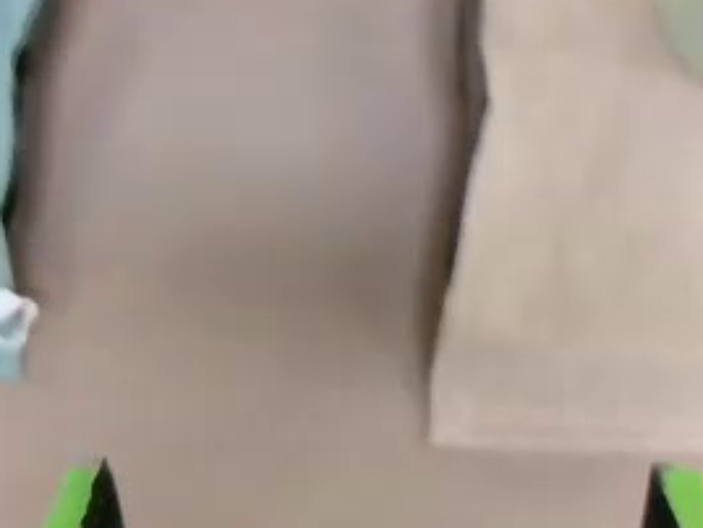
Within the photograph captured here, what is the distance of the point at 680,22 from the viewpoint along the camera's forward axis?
36.3cm

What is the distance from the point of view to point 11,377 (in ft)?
1.34

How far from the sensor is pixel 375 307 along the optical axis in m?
0.41

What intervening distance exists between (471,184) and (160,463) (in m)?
0.19

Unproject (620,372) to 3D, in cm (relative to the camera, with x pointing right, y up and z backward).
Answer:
(11.9, -4.9, -40.9)

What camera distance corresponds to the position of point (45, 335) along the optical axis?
1.332 feet

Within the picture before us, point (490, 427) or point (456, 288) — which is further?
point (490, 427)

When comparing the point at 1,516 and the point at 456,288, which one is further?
the point at 1,516

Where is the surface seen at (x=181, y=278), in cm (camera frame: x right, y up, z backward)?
(-7.3, -0.6, -40.3)

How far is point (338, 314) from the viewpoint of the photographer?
41.0 cm

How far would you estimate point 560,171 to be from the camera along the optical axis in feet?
1.27

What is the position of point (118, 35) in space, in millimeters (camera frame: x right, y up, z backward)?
(-98, 95, -382)

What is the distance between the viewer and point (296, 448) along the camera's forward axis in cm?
42.1

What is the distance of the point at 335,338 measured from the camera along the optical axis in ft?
1.35

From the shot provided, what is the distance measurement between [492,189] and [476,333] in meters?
0.06

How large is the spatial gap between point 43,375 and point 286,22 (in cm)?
18.8

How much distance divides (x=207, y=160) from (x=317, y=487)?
0.15 metres

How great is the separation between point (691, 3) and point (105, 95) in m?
0.24

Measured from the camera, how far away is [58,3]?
37.8cm

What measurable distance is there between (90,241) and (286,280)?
8.6 cm
